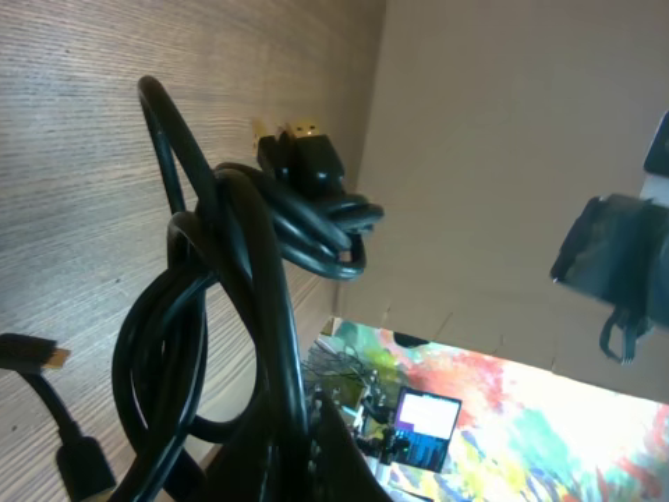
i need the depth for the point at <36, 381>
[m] 0.212 metres
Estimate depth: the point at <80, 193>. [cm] 23.0 centimetres
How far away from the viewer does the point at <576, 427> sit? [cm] 257.1 centimetres
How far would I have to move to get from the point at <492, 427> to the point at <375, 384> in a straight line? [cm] 71.7 centimetres
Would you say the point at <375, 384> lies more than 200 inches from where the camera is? No
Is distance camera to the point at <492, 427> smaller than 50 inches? No
